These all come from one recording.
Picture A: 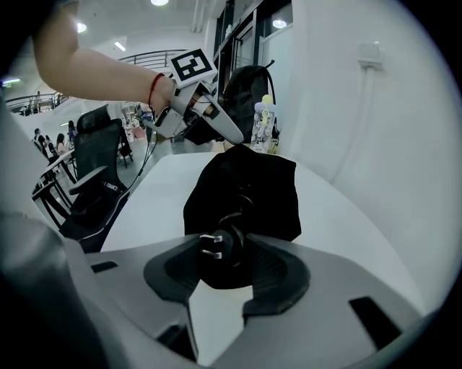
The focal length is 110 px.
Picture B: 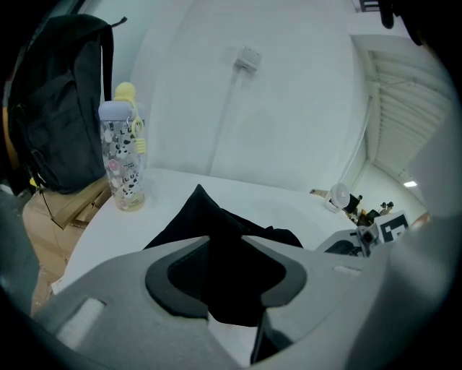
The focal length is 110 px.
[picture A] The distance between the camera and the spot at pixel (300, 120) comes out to 423 millimetres.
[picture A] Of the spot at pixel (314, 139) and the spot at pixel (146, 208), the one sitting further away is the spot at pixel (314, 139).
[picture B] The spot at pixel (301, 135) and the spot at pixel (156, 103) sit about 738 millimetres from each other.
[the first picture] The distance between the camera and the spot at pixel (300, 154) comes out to 474 millimetres.
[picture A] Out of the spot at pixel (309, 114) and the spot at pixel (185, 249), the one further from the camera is the spot at pixel (309, 114).
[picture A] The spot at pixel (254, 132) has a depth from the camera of 391 millimetres.
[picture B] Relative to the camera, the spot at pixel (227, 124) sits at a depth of 410 millimetres.
